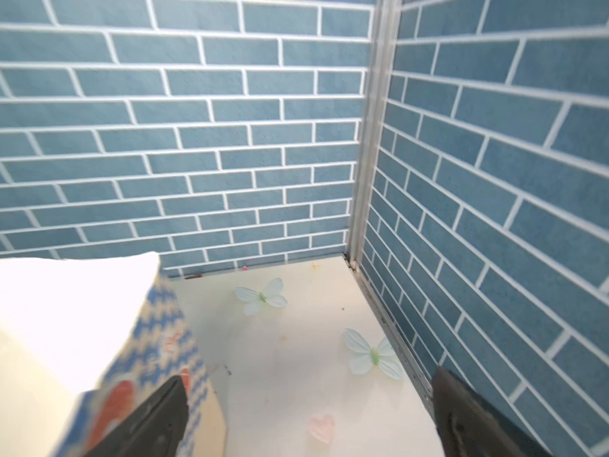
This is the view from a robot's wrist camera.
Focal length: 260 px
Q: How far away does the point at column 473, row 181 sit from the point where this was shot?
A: around 31.9 cm
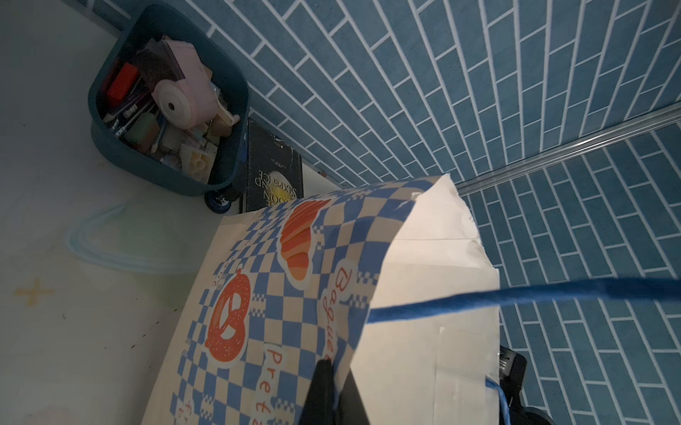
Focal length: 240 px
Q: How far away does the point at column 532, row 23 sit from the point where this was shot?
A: around 38.5 cm
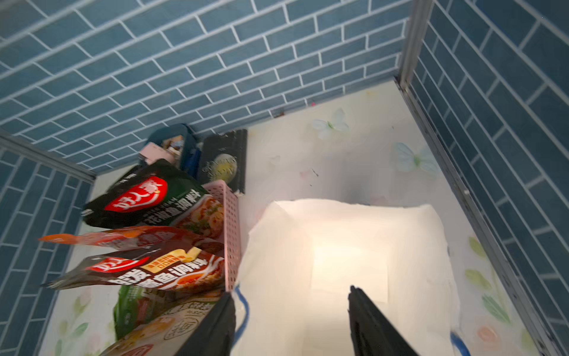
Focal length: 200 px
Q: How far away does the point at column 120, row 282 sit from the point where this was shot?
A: around 32.7 cm
